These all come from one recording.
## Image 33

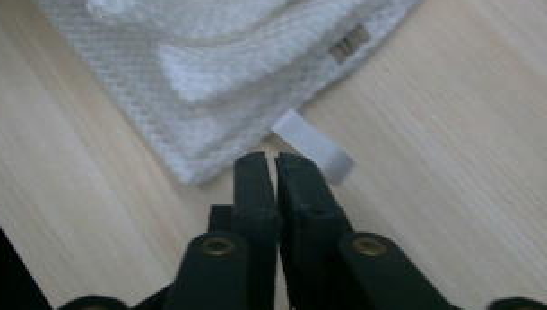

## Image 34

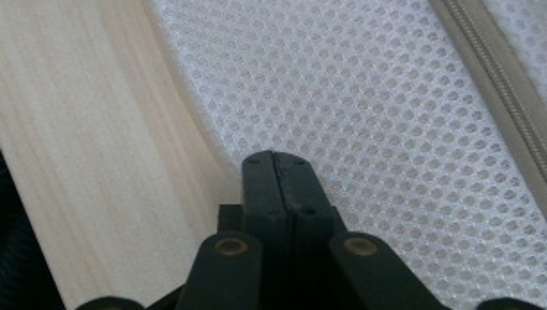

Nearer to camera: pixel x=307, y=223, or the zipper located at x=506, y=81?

Pixel x=307, y=223

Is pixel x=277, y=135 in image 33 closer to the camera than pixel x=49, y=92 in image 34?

No

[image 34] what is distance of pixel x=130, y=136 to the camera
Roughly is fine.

0.11 m

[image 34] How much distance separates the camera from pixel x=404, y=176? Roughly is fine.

0.11 m

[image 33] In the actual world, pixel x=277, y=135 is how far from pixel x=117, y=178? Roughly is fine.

0.06 m

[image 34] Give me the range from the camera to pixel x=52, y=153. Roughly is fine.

0.11 m

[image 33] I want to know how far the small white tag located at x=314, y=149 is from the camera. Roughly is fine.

0.14 m

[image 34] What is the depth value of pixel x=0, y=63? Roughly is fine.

0.12 m

